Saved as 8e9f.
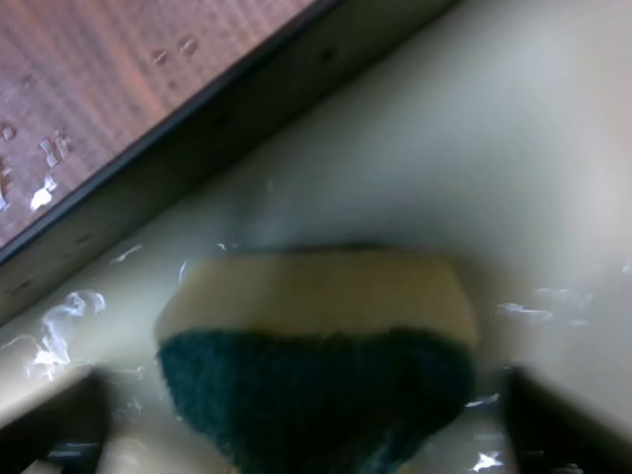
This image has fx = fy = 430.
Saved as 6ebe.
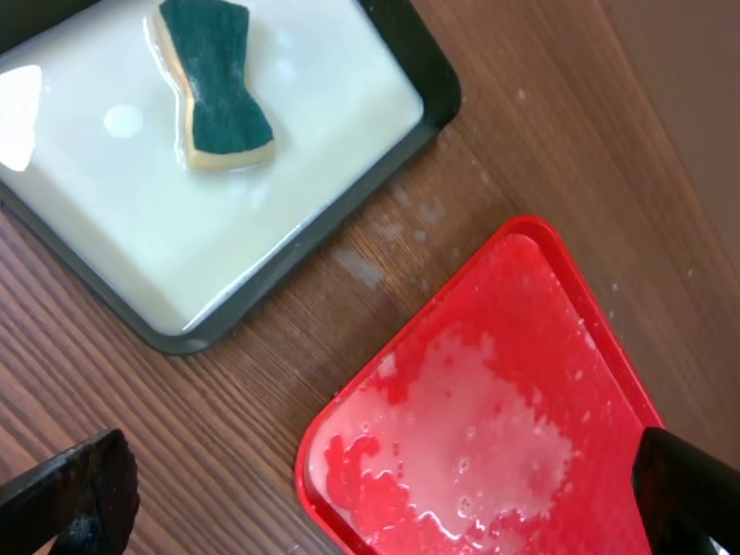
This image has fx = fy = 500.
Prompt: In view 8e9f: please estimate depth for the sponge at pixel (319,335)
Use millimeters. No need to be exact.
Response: 68 millimetres

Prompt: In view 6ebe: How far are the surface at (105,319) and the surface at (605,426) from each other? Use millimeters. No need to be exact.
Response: 435 millimetres

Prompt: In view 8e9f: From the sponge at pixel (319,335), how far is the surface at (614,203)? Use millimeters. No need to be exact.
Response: 64 millimetres

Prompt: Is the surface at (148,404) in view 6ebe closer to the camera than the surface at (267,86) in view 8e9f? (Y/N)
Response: N

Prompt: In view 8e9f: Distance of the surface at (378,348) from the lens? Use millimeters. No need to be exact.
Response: 68 millimetres

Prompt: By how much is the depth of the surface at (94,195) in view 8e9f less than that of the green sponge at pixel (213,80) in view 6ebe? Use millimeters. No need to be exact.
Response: 202 millimetres

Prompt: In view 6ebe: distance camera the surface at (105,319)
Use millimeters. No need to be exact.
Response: 286 millimetres

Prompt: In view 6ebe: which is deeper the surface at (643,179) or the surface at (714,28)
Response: the surface at (643,179)

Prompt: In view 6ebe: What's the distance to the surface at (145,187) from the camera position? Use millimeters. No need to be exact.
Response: 292 millimetres

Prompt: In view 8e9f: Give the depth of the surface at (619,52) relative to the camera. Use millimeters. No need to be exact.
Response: 76 millimetres

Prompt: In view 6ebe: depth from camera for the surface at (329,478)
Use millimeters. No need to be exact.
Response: 342 millimetres

